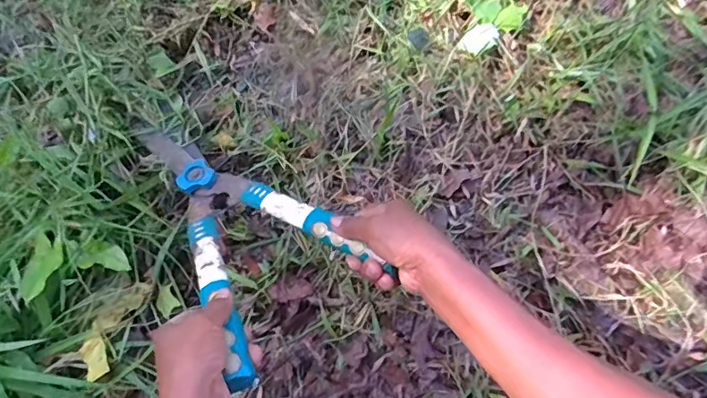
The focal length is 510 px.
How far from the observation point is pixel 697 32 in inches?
28.54

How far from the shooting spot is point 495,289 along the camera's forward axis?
1.264 feet

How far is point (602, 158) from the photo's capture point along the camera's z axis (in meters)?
0.674

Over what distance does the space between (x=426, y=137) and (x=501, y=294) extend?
1.202 ft

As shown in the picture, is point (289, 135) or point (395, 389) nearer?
point (395, 389)

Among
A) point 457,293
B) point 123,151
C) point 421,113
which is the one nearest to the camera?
point 457,293

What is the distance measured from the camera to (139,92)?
0.687m

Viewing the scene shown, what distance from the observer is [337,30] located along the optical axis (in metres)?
0.757

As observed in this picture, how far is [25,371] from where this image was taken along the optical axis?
57.1 cm

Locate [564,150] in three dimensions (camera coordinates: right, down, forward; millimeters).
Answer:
(278, -64, 677)

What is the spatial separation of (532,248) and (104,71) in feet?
1.993

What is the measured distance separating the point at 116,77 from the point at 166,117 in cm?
9.6

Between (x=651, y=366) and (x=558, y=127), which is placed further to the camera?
(x=558, y=127)

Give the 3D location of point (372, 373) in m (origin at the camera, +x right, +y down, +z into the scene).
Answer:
(0.023, 0.211, 0.624)

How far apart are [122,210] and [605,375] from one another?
0.580m

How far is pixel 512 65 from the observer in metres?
0.705

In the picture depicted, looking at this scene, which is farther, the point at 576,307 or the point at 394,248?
the point at 576,307

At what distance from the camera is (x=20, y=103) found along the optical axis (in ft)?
2.407

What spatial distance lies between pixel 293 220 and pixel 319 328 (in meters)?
0.187

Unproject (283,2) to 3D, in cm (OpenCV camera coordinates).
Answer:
(-10.6, -29.6, 76.6)

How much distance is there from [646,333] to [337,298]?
1.225 ft

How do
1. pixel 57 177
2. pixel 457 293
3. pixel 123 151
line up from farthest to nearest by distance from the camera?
pixel 123 151, pixel 57 177, pixel 457 293

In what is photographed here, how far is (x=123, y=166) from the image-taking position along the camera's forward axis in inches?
25.25
